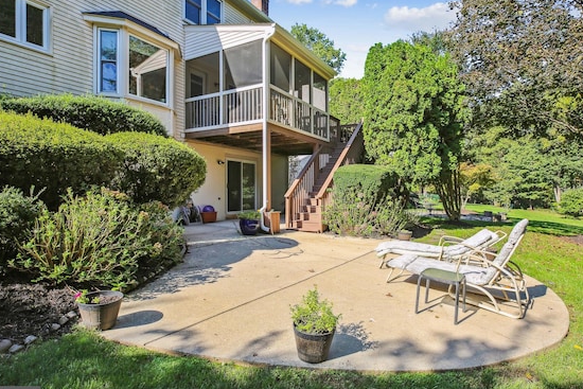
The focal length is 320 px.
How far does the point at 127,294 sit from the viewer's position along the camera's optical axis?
4272 mm

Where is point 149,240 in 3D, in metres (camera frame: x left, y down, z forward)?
(2.18, 0.70, 5.17)

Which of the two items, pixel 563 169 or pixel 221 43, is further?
pixel 563 169

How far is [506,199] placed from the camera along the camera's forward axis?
30556mm

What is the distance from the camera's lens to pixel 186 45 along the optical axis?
11.3 metres

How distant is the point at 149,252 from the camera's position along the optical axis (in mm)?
5012

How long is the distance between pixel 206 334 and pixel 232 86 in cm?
1132

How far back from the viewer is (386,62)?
9.85m

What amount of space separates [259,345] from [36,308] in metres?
2.34

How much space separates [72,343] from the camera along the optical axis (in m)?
2.90

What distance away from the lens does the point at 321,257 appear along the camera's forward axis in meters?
6.43

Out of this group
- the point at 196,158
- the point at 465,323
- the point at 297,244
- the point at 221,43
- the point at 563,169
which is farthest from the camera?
the point at 563,169

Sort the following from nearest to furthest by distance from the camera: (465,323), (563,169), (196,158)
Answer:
(465,323) < (196,158) < (563,169)

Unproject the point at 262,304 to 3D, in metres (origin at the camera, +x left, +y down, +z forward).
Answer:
(0.34, 1.29, 3.90)

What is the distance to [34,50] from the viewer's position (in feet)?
25.1

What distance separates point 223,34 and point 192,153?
5.88 meters

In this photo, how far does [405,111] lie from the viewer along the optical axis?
366 inches

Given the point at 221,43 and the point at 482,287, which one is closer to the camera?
the point at 482,287

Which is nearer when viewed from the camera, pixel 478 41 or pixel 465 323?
pixel 465 323

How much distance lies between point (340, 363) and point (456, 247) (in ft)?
10.7

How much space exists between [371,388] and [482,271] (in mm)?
2424

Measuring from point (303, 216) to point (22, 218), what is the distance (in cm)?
692

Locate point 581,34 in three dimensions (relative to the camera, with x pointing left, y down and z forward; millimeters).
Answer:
(-6682, -3690, 7061)
